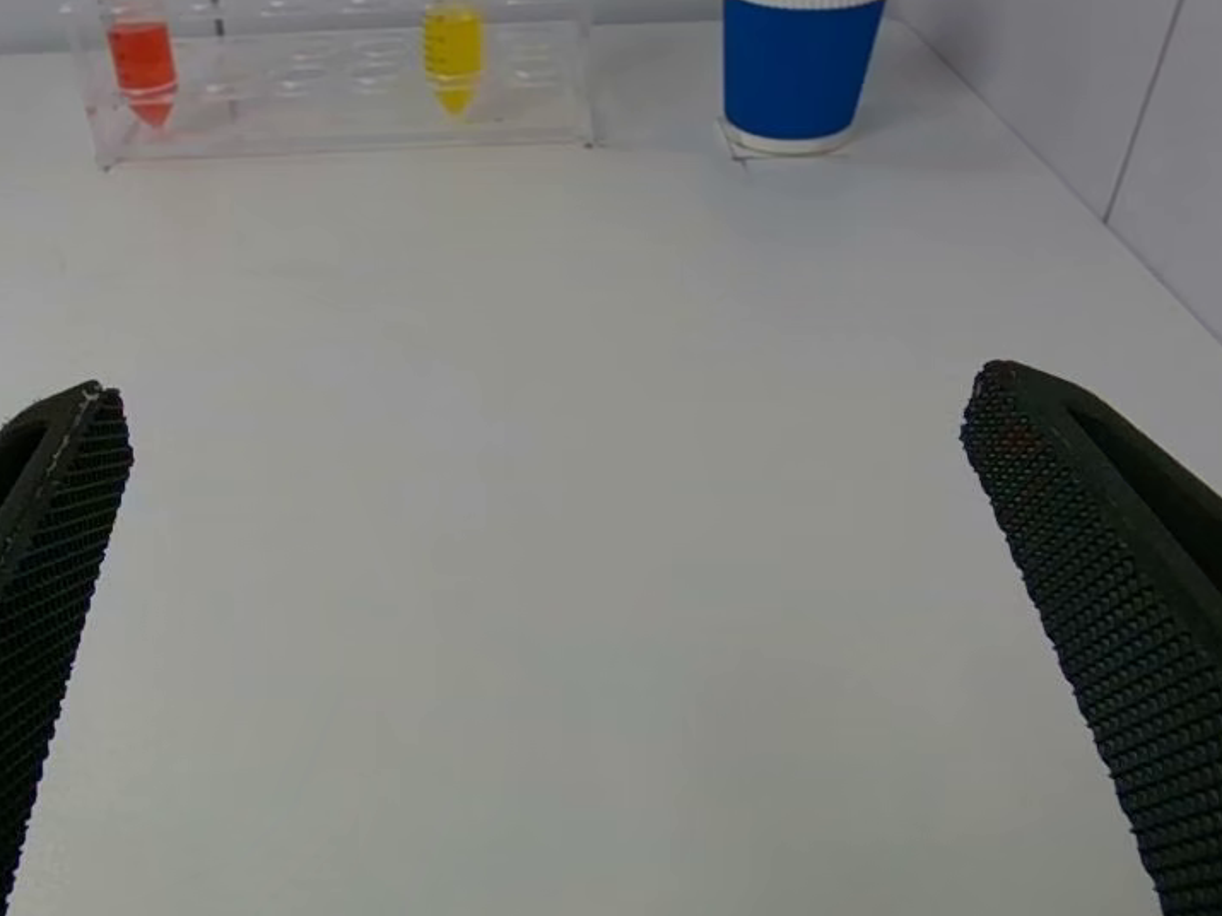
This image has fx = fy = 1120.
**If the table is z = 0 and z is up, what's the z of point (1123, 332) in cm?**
0.0

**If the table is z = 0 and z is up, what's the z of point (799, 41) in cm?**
5.4

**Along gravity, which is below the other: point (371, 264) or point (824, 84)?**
point (371, 264)

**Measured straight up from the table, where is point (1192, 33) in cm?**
7.9

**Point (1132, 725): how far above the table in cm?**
13.9

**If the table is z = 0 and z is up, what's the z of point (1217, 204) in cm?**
3.6

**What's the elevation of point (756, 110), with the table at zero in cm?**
2.1

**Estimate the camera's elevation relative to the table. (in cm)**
21.4

